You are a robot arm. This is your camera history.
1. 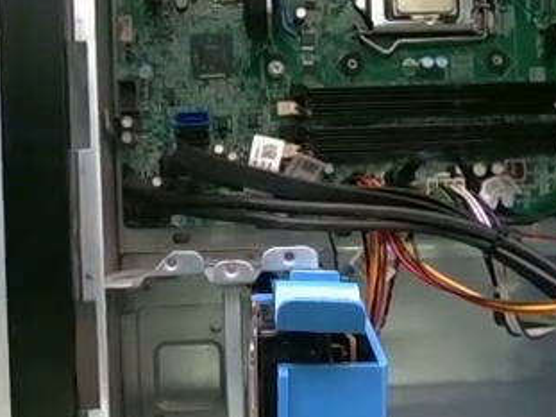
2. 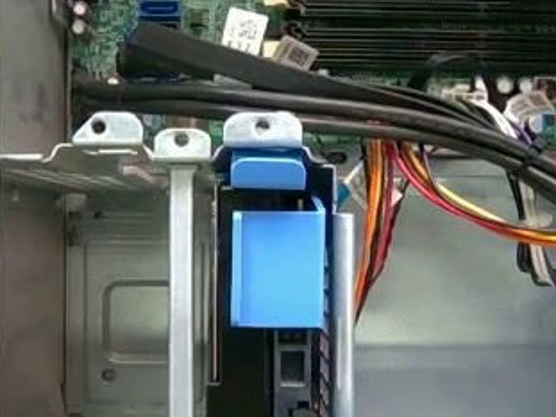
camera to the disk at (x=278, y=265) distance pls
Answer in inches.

approximately 6.2 inches

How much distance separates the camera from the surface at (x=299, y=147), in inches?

approximately 6.2 inches

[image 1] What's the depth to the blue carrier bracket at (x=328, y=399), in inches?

approximately 5.0 inches

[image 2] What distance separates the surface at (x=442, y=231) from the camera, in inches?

approximately 12.6 inches

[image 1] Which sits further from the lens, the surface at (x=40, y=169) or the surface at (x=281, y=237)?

the surface at (x=281, y=237)

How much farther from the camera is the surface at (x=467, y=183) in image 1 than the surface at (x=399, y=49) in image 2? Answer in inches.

2.2 inches

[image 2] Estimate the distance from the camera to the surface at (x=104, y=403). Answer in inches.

approximately 11.9 inches

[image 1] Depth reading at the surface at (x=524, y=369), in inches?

approximately 14.9 inches

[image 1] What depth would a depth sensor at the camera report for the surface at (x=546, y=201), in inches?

approximately 14.4 inches

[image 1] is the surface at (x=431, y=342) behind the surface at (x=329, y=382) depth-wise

yes

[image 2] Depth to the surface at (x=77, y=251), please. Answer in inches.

approximately 12.0 inches

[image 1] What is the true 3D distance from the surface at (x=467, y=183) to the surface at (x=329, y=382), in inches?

approximately 9.6 inches

